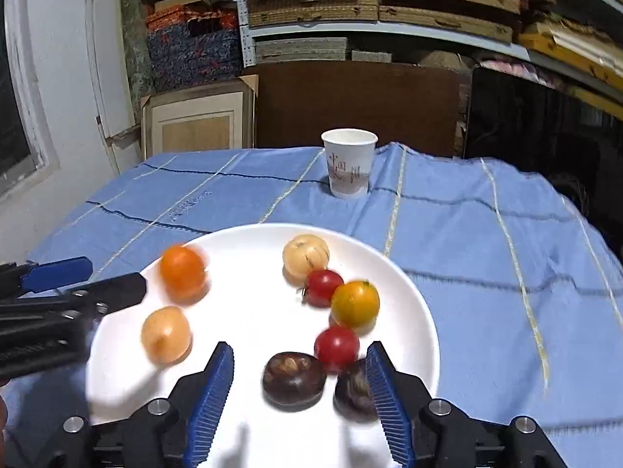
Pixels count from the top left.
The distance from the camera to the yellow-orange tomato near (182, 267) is 0.241 m.
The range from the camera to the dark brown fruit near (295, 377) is 0.177 m.
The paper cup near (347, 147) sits 0.349 m from the camera.
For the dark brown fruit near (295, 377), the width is 0.038 m.
